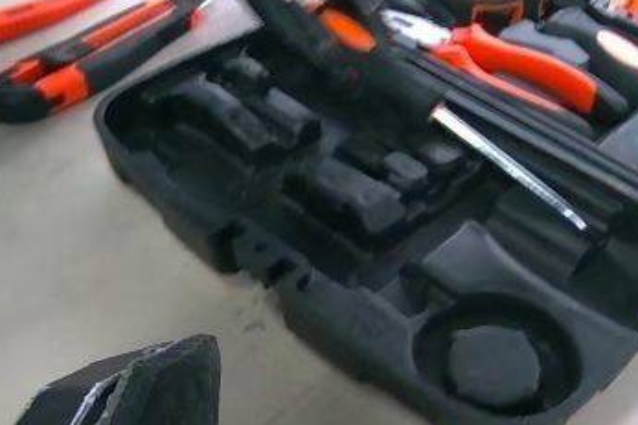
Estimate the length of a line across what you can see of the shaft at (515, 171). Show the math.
Actual size ≈ 8.7 cm
Opposite edges: (434, 110), (584, 223)
Apparent size = √((584 − 434)² + (223 − 110)²) = 188 px
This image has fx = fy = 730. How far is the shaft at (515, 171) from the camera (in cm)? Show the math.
Distance = focal length × actual size ÷ apparent size = 730 × 8.7 ÷ 188 = 33.8 cm
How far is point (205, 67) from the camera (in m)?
0.346
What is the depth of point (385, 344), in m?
0.250
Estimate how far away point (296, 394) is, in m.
0.267
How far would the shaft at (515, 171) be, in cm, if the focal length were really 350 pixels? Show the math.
Distance = focal length × actual size ÷ apparent size = 350 × 8.7 ÷ 188 = 16.2 cm
